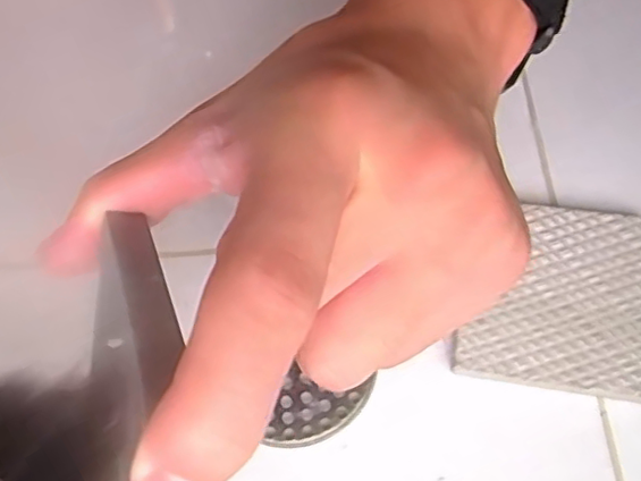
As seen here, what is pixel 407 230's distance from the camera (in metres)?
0.145

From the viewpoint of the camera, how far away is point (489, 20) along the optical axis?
199 millimetres

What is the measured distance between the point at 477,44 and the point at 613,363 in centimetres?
15.3

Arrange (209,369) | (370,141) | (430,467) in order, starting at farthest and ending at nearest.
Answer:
(430,467)
(370,141)
(209,369)

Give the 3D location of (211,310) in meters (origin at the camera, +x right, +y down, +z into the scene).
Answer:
(-0.018, 0.011, 0.111)

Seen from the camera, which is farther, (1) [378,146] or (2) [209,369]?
(1) [378,146]

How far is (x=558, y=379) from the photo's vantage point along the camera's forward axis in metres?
0.277

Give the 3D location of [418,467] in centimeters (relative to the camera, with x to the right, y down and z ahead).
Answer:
(3.9, 9.1, 27.3)

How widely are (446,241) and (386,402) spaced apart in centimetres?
15.0

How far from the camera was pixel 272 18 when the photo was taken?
1.415 ft

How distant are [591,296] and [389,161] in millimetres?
187

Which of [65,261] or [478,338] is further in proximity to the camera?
[478,338]

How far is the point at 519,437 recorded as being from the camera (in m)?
0.281

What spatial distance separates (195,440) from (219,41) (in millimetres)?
373

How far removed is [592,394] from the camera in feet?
0.917

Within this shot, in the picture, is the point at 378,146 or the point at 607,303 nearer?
the point at 378,146

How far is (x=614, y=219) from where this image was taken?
0.308 metres

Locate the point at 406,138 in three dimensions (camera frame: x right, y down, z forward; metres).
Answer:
(0.018, -0.021, 0.139)

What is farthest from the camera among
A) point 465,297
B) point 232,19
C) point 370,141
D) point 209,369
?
point 232,19

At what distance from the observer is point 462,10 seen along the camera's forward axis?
0.194 metres

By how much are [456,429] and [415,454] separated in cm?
2.0

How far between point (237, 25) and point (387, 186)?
0.333 m

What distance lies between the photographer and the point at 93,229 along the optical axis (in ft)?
0.605
